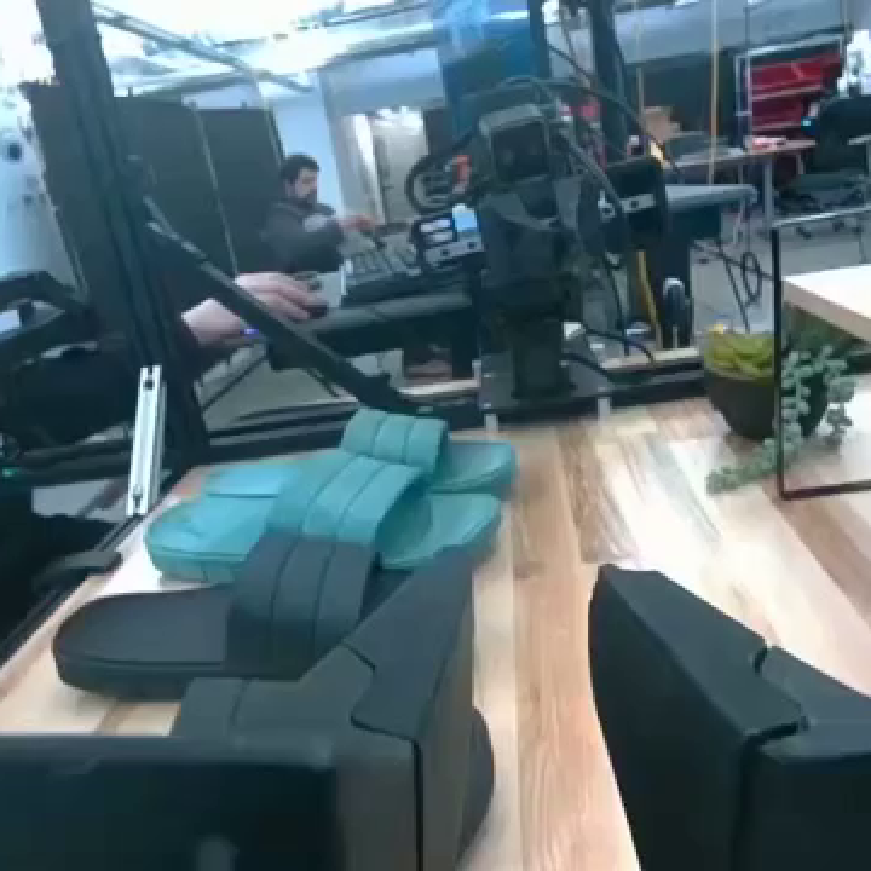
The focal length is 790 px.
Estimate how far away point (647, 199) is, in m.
0.59
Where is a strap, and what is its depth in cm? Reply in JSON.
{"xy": [390, 436], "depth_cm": 58.9}
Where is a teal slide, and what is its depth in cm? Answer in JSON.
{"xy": [347, 497], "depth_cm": 50.6}
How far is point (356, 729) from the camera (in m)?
0.06
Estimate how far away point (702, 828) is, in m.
0.07
